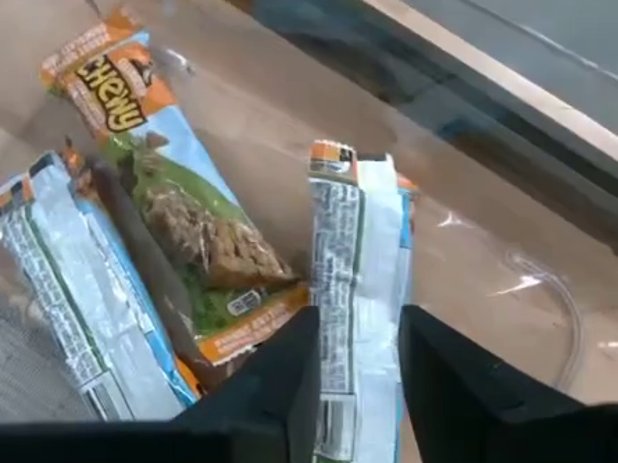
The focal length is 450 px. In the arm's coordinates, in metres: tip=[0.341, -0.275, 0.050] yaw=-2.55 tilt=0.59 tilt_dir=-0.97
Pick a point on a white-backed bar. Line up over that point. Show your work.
White-backed bar: at (349, 245)
Spot straight below the gripper: (351, 328)
Gap right in the image ≈ 0.000 m
Gap up in the image ≈ 0.027 m
Image right, in the arm's axes = (cos(yaw), sin(yaw)) = (cos(-2.55), sin(-2.55)) = (-0.830, -0.558)
Image up, in the arm's axes = (-sin(yaw), cos(yaw)) = (0.558, -0.830)
Move = gap right × image right + gap up × image up = 0.000 × (-0.830, -0.558) + 0.027 × (0.558, -0.830) = (0.015, -0.022) m
New position = tip + move = (0.341, -0.275) + (0.015, -0.022) = (0.356, -0.297) m
Distance to move = √(0.015² + (-0.022)²) = 0.027 m
Already lined up (within 0.02 m)? 0.027 ≥ 0.02, so no
